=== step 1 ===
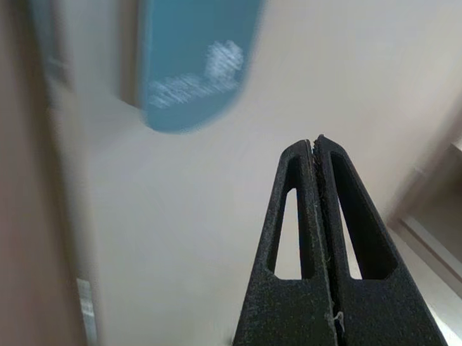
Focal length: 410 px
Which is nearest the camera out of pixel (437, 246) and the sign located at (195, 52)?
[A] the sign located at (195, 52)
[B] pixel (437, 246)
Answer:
A
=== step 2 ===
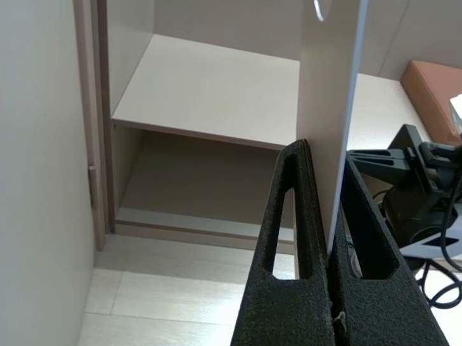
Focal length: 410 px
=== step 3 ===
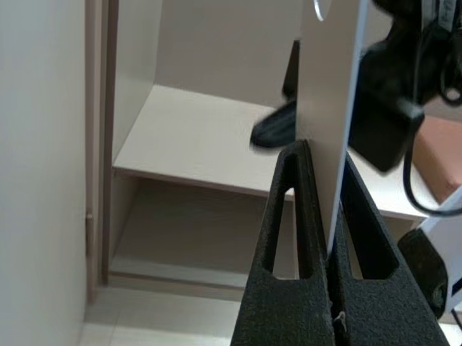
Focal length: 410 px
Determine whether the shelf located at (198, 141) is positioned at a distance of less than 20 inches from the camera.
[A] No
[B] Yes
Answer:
A
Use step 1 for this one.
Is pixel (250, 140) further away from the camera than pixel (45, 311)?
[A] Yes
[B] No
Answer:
B
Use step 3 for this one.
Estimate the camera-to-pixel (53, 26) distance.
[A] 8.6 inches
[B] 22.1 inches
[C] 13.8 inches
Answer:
B
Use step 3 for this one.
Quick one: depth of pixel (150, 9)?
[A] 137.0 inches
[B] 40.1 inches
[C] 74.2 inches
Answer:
B
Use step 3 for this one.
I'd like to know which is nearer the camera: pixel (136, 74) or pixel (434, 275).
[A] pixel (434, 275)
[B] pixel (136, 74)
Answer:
A
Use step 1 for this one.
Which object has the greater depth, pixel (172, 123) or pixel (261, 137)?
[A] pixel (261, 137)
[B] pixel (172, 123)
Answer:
A
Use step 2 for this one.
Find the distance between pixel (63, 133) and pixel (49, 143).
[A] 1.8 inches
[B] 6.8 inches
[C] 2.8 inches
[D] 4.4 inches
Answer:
C
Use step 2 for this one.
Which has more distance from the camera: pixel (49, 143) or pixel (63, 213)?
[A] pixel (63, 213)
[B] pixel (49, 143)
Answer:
A
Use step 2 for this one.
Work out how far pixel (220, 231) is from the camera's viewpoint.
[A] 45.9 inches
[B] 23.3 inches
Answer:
A
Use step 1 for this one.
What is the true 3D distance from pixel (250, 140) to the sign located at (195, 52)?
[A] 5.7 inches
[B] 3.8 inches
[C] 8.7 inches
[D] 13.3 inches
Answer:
C
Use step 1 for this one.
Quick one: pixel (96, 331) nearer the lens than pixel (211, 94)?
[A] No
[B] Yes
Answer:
A
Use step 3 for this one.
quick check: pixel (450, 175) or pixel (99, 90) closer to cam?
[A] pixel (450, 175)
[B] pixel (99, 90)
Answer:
B
